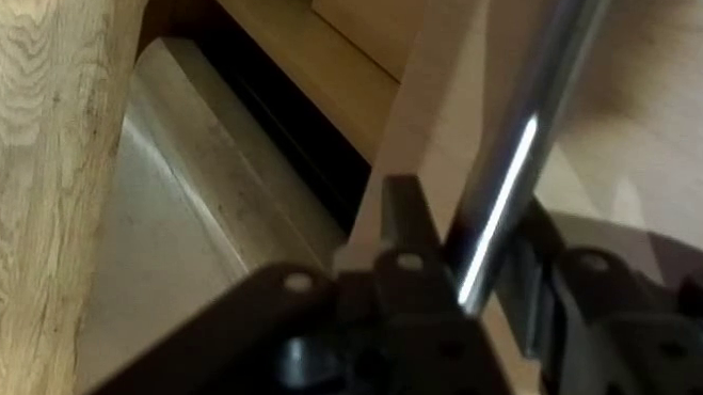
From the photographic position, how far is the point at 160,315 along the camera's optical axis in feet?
2.444

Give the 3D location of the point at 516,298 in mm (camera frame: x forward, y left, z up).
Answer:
(151, -31, -19)

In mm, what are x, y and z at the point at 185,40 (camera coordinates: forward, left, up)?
(819, 178, 168)

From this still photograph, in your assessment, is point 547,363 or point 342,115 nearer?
point 547,363

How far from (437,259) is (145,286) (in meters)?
0.693

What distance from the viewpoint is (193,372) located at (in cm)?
10.0

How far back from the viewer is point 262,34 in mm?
746

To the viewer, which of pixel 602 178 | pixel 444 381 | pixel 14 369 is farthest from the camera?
pixel 14 369

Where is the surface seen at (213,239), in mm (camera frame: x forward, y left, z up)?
(614, 109, -33)

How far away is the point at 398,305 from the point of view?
114 mm

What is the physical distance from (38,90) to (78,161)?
0.345ft

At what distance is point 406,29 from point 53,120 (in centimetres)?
43.8

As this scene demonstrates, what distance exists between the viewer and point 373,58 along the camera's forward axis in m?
0.734

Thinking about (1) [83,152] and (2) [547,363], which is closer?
(2) [547,363]

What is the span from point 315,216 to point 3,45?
1.497 feet

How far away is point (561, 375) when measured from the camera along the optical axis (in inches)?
5.23

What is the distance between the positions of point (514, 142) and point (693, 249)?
48 millimetres

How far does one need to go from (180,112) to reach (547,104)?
0.606m

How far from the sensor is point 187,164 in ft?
2.199

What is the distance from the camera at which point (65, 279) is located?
3.280 feet

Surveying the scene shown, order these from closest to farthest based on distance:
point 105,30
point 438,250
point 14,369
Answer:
point 438,250 → point 105,30 → point 14,369

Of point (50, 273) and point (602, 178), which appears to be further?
point (50, 273)

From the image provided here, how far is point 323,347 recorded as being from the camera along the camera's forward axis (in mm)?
121
